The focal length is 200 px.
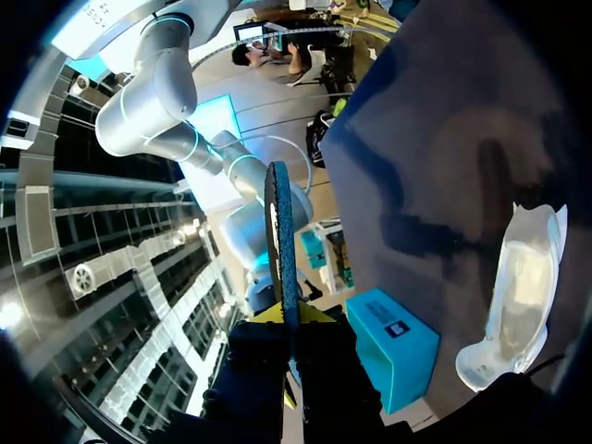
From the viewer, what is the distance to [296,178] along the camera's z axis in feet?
7.04

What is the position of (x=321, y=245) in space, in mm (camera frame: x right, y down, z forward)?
(269, 189, 1937)

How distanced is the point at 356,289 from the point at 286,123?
5.702 ft

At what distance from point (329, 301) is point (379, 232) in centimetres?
220.4

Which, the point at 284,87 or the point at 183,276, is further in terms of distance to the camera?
the point at 183,276

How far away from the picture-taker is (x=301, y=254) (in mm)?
2450

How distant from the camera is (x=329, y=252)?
204.9 centimetres

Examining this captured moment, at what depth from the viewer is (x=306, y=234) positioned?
2.15m

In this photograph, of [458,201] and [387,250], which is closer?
[458,201]

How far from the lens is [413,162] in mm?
325

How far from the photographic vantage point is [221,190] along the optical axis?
1.79 metres

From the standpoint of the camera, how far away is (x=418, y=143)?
293 mm

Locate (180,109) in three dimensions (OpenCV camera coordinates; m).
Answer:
(-0.168, -0.173, 0.215)

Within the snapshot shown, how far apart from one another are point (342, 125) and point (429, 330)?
66.8 cm

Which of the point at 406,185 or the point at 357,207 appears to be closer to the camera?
the point at 406,185

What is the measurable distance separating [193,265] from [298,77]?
6.70 meters

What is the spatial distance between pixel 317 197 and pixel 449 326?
2063 millimetres

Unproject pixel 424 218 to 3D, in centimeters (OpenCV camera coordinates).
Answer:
(27.0, -1.6, 34.4)

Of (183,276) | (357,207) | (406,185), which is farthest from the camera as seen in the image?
(183,276)

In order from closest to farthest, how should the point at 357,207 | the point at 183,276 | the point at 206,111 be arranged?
the point at 357,207
the point at 206,111
the point at 183,276

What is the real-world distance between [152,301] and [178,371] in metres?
2.08

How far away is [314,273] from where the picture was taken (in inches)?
99.96

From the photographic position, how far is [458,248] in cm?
25.6
